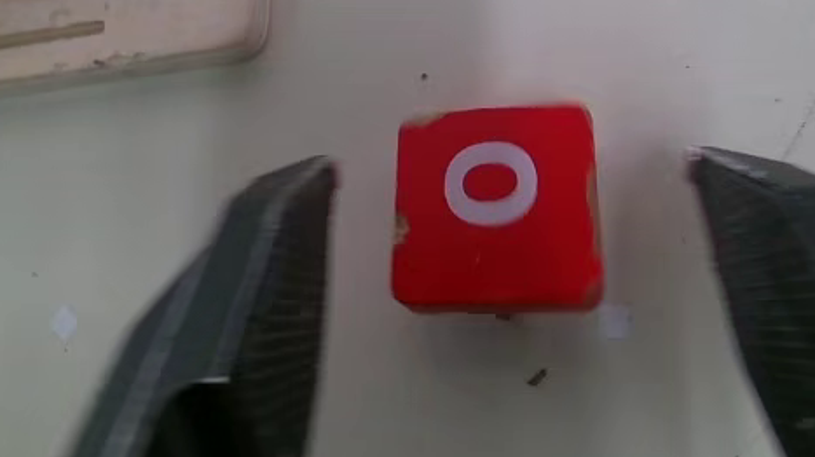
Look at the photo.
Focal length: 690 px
1. Is the red block seen at 496,184 small enough across to fit a 4.6 cm opening? Reply YES or NO.
YES
2. depth from camera for the red block seen at 496,184
10.2 cm
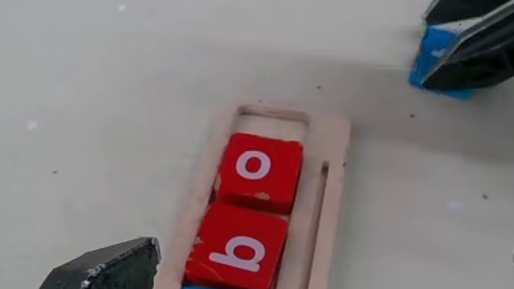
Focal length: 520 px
3. Is the red tile seen at 236,249 small enough across to fit a 7 cm opening? Reply YES or NO.
YES
4. depth from camera for the red tile seen at 236,249
18.6 cm
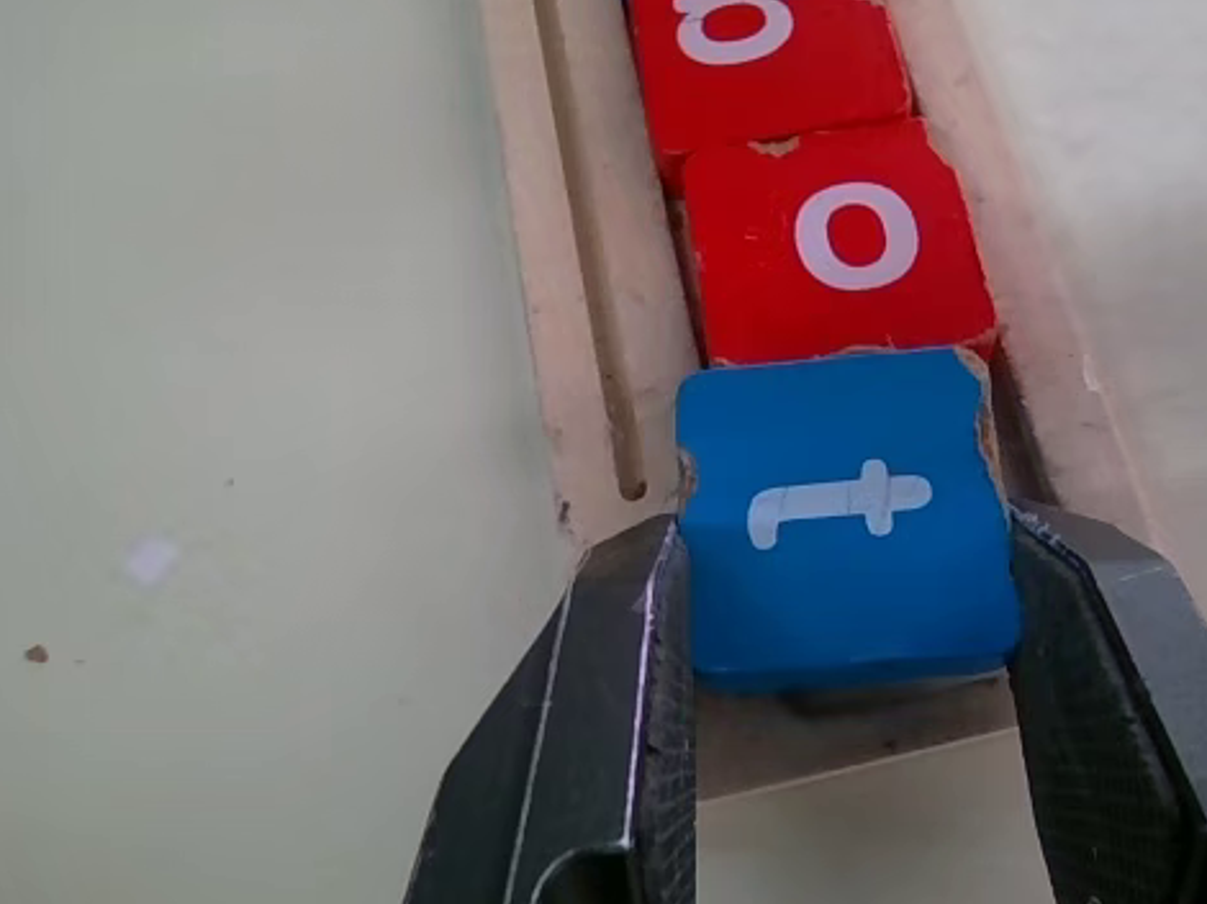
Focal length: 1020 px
5. Is the blue tile seen at 846,517 small enough across to fit a 1 cm opening? Reply YES or NO.
NO
6. depth from camera for the blue tile seen at 846,517
9.3 cm
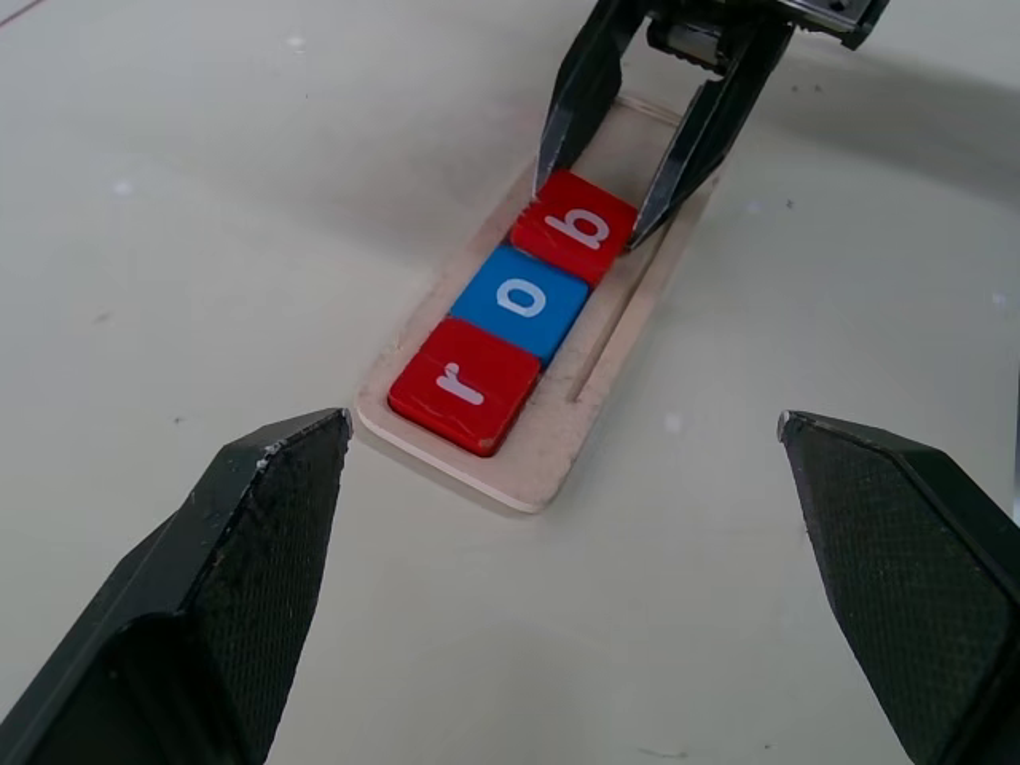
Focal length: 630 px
7. depth from camera for the blue tile seen at 518,298
18.2 cm
